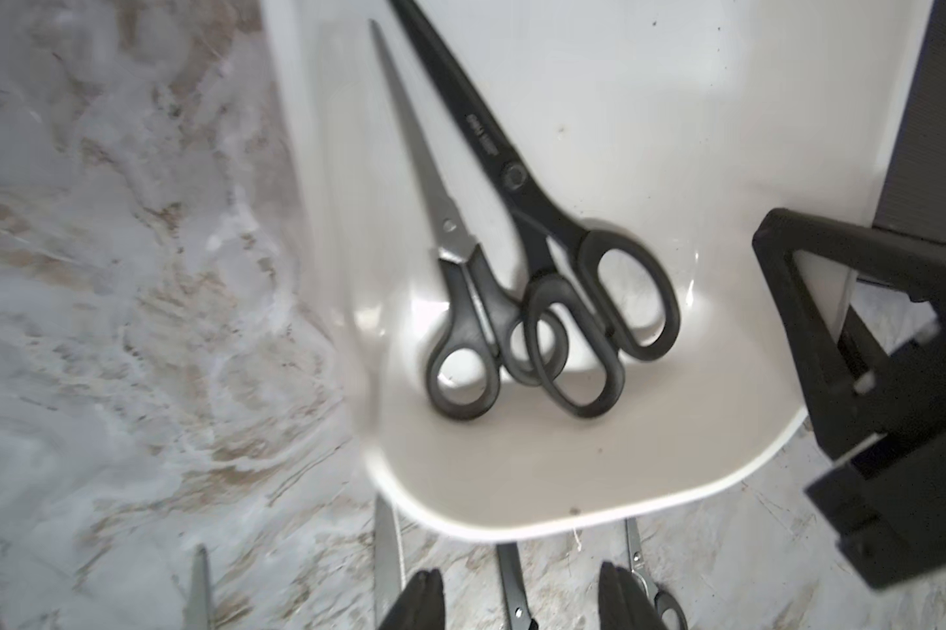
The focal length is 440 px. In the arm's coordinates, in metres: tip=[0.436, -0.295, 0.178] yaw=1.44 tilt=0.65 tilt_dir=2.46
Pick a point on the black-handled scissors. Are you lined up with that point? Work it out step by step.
Black-handled scissors: at (464, 262)
Where the gripper would land if lowered vertically: (419, 458)
Gap right in the image ≈ 0.009 m
Gap up in the image ≈ 0.089 m
Image right, in the arm's axes = (cos(yaw), sin(yaw)) = (cos(1.44), sin(1.44)) = (0.130, 0.991)
Image up, in the arm's axes = (-sin(yaw), cos(yaw)) = (-0.991, 0.130)
Move = gap right × image right + gap up × image up = 0.009 × (0.130, 0.991) + 0.089 × (-0.991, 0.130) = (-0.087, 0.020) m
Goal = tip + move = (0.436, -0.295) + (-0.087, 0.020) = (0.349, -0.275) m
Distance to move = √((-0.087)² + 0.020²) = 0.089 m
Lined up (within 0.02 m)? 0.089 ≥ 0.02, so no
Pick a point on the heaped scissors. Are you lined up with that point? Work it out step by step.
Heaped scissors: at (542, 224)
Where the gripper would land if lowered vertically: (419, 458)
Gap right in the image ≈ 0.040 m
Gap up in the image ≈ 0.103 m
Image right, in the arm's axes = (cos(yaw), sin(yaw)) = (cos(1.44), sin(1.44)) = (0.130, 0.991)
Image up, in the arm's axes = (-sin(yaw), cos(yaw)) = (-0.991, 0.130)
Move = gap right × image right + gap up × image up = 0.040 × (0.130, 0.991) + 0.103 × (-0.991, 0.130) = (-0.097, 0.053) m
Goal = tip + move = (0.436, -0.295) + (-0.097, 0.053) = (0.339, -0.242) m
Distance to move = √((-0.097)² + 0.053²) = 0.111 m
Lined up (within 0.02 m)? 0.111 ≥ 0.02, so no
